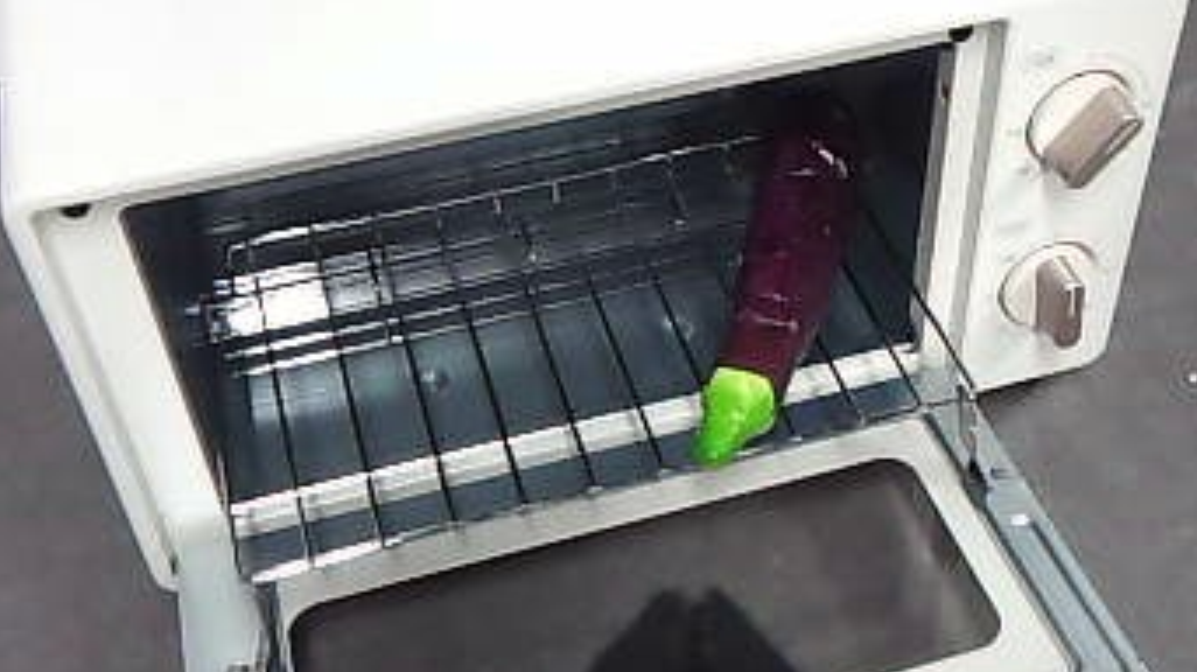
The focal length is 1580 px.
the eggplant seen at (806,201) aperture needed ... 3.1 centimeters
farther of the oven seen at (393,92) and the eggplant seen at (806,201) ... the eggplant
